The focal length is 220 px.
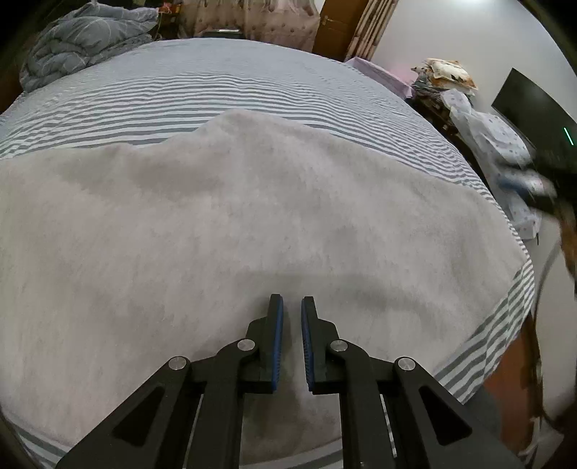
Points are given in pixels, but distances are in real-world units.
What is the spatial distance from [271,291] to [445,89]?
214.7cm

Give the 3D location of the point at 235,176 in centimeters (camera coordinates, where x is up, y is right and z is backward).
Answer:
(4.7, -3.8, -15.0)

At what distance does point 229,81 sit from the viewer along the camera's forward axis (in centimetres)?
29.3

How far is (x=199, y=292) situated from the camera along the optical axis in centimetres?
10.4

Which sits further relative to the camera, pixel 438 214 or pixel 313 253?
pixel 438 214

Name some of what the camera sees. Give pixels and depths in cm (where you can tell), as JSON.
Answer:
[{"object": "dark screen", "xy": [534, 112]}, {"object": "crumpled grey-blue duvet", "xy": [79, 40]}, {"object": "grey-and-white striped sheet", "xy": [234, 87], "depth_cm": 27.8}]

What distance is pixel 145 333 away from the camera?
0.273ft

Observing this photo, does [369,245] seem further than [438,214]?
No

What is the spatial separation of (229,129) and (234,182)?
6.3cm

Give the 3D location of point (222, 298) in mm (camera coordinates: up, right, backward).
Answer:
(-28, -34, -106)

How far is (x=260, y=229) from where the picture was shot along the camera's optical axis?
13.5cm

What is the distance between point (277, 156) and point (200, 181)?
0.07 m

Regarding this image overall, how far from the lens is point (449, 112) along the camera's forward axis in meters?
1.16

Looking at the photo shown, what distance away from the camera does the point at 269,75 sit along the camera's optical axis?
0.37 metres

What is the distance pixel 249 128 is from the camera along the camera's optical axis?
178mm

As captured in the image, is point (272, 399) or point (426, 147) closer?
point (272, 399)

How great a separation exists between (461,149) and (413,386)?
6.055ft

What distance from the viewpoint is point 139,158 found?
0.13 meters
